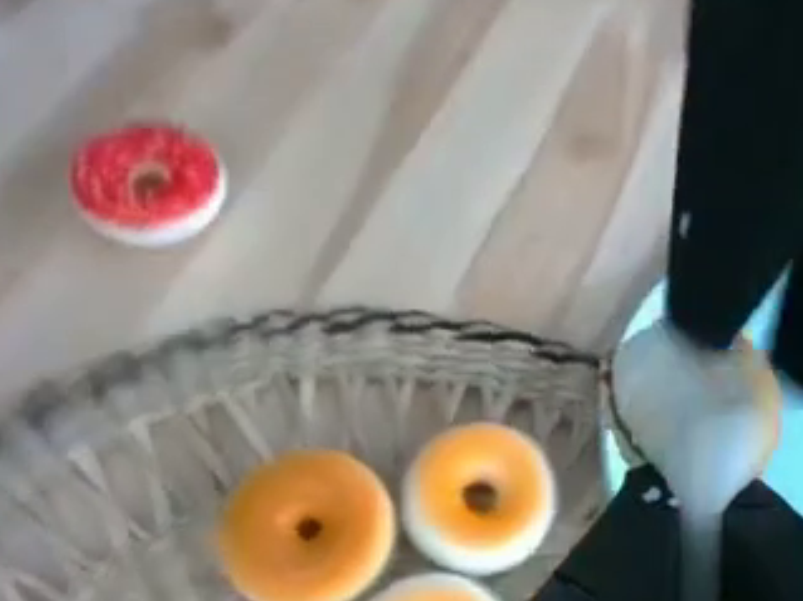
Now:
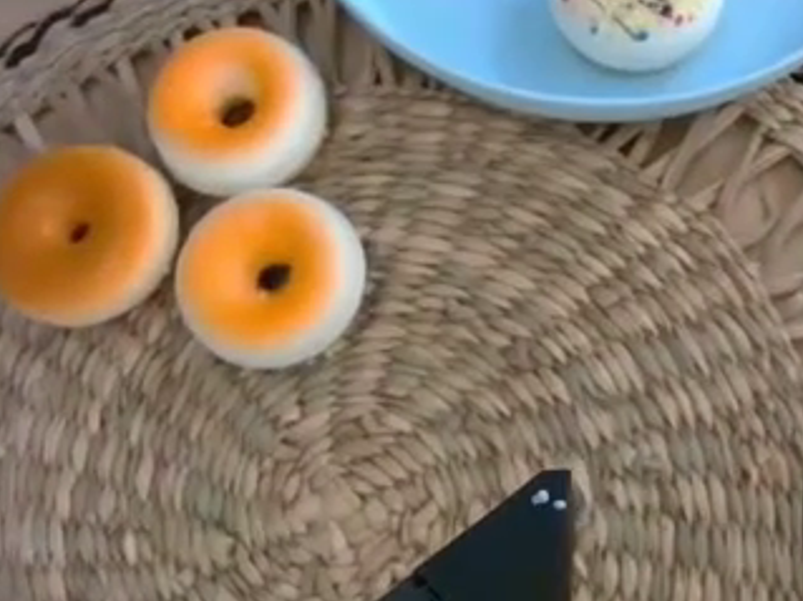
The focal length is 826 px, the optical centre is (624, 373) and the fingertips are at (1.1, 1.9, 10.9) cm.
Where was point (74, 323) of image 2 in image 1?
out of view
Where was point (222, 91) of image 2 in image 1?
[479, 476]
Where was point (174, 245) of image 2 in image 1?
[372, 576]
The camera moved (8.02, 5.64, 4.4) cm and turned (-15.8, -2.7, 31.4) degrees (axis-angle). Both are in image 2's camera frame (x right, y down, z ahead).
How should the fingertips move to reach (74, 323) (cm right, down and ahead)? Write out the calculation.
In image 1: out of view, so can't triangulate
Estimated depth ≈ 21.2 cm
Right of the camera ≈ -14.3 cm
Down from the camera ≈ -1.3 cm
Offset = (right, down, depth) - fingertips = (-14.3, -1.3, 21.2) - (1.1, 1.9, 10.9) = (-15.4, -3.2, 10.3) cm
Would the fingertips close on that exact spot? no
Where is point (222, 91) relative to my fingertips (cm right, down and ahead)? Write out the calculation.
In image 1: (479, 476)
Lens distortion: small
Corrected for the turn = (479, 476) rotated by (15.8, 2.7, -31.4) degrees = (531, 308)
Shift in x = 531 - 222 = 309 px
Pixels from centre = 531 - 624 = -93 px
Depth = (focal length · move right - pixels from centre · move ahead) / shift = (826 · 8.02 - (-93) · 4.4) / 309 = (6624.52 - (-409.2)) / 309 = 7033.72 / 309 = 22.8 cm
Right of the camera ≈ -11.2 cm
Down from the camera ≈ -7.9 cm
Offset = (right, down, depth) - fingertips = (-11.2, -7.9, 22.8) - (1.1, 1.9, 10.9) = (-12.3, -9.8, 11.9) cm
Would the fingertips close on that exact spot? no
